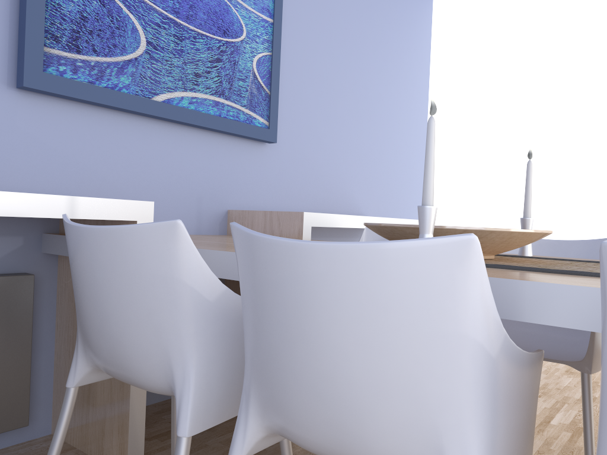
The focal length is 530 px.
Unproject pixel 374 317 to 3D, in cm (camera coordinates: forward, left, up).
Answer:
(71, -10, -12)

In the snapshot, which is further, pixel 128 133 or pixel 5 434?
pixel 128 133

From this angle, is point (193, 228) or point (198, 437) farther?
point (193, 228)

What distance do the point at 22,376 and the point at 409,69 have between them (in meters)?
3.29

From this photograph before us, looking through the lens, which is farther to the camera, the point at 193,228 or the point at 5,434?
the point at 193,228

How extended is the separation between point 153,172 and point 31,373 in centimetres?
88

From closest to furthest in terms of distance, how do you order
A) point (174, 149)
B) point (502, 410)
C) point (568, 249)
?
1. point (502, 410)
2. point (568, 249)
3. point (174, 149)

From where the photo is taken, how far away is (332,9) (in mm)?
3135

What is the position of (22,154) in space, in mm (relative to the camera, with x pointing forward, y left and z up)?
(1761, 942, 245)

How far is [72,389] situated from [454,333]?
1013 millimetres

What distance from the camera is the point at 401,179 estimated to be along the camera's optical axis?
3.93 metres

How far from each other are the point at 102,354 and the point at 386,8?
323 cm

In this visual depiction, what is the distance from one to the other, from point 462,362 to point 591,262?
0.95m

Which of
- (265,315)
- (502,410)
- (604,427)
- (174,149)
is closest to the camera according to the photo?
(604,427)

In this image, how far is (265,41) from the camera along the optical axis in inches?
102

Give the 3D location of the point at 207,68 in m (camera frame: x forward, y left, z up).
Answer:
(2.30, 0.42, 0.70)

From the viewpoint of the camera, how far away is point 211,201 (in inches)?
96.0

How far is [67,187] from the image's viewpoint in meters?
1.89

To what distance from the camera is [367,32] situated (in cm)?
346

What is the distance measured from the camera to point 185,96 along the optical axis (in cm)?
221

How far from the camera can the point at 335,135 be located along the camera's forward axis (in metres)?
3.22

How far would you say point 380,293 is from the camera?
0.70 m

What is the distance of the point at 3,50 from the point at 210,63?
842 millimetres
